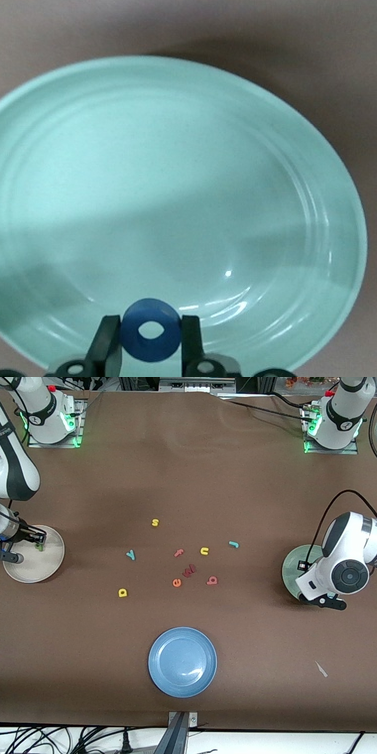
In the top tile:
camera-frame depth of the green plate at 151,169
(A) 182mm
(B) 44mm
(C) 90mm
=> (A)
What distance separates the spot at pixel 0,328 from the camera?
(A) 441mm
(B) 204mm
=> (B)
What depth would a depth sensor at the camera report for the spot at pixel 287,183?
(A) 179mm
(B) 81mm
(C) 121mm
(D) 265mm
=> (A)
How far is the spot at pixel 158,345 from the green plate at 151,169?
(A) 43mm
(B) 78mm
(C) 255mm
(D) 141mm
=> (B)
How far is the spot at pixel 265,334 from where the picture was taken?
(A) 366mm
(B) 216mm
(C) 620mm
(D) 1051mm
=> (B)
